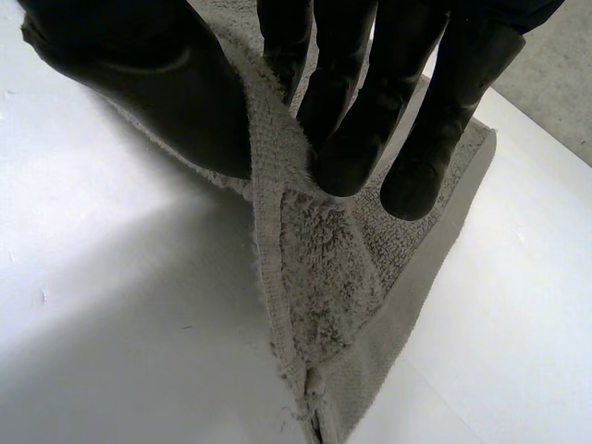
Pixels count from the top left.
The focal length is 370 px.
(1) Figure out whether pixel 81,343 or pixel 547,287 is nearer the camera.
Solution: Pixel 81,343.
(2) Camera-wise, pixel 590,156 or pixel 524,197, which is closer?
Solution: Pixel 524,197.
(3) Measure how far pixel 524,197 and pixel 225,358 are from each other. No need to be exact.
Solution: 32 centimeters.
(4) In this image, which is closer: pixel 122,414 or pixel 225,358?
Solution: Pixel 122,414.
